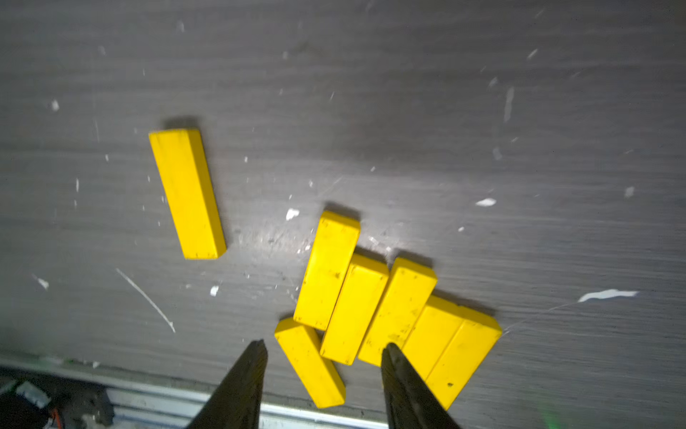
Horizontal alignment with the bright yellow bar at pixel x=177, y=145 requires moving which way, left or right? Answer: Confirmed: left.
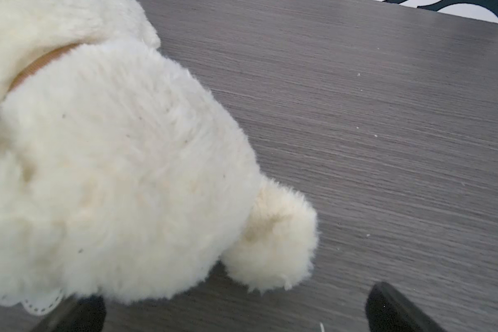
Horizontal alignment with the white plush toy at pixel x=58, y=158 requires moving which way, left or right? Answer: Confirmed: left.
